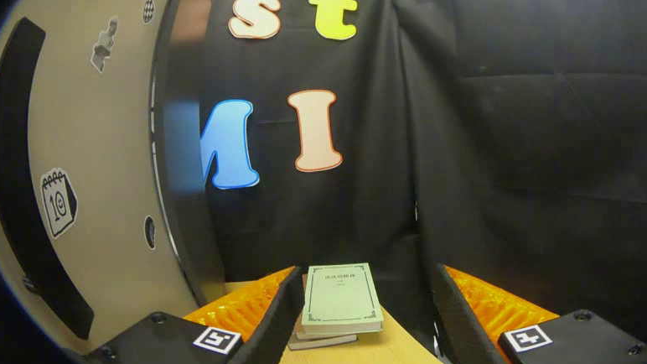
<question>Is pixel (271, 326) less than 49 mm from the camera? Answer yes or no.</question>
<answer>no</answer>
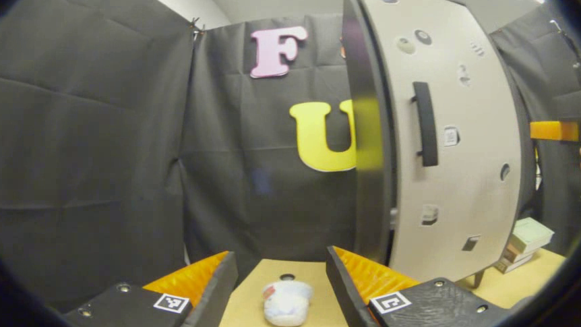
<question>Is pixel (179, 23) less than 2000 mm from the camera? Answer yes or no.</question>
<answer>yes</answer>
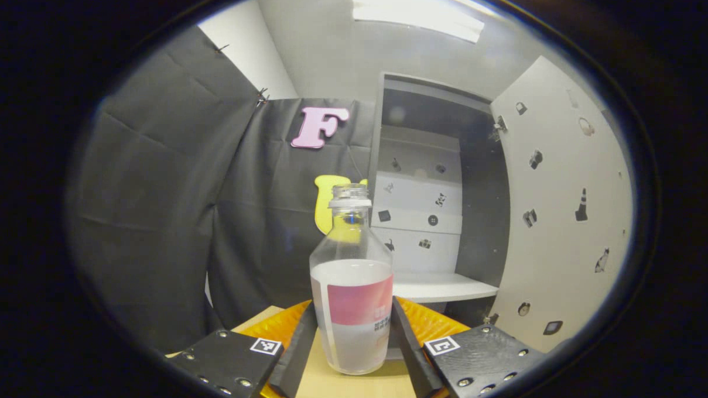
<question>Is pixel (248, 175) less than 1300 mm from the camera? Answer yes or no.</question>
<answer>yes</answer>
